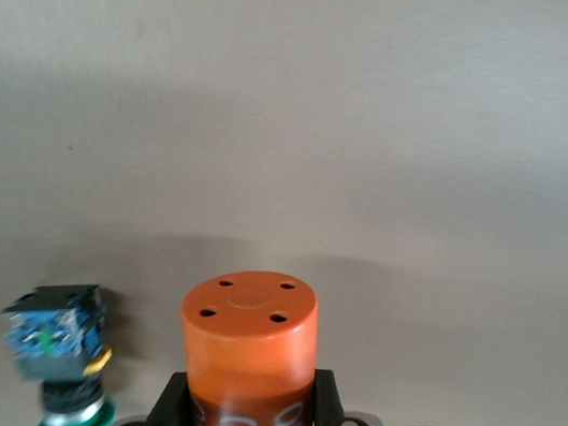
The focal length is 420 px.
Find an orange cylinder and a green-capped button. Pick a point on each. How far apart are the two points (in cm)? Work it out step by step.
Orange cylinder: pixel (250, 338), depth ≈ 11.7 cm
Green-capped button: pixel (60, 356), depth ≈ 20.1 cm
Gap in the image plane ≈ 10.3 cm
Depth gap = 20.1 - 11.7 = 8.4 cm
Straight-line distance = sqrt(gap in the image plane^2 + depth gap^2) = sqrt(10.3^2 + 8.4^2) = 13.3 cm
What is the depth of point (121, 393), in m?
0.242
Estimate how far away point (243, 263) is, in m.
0.213
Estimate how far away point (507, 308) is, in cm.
22.2
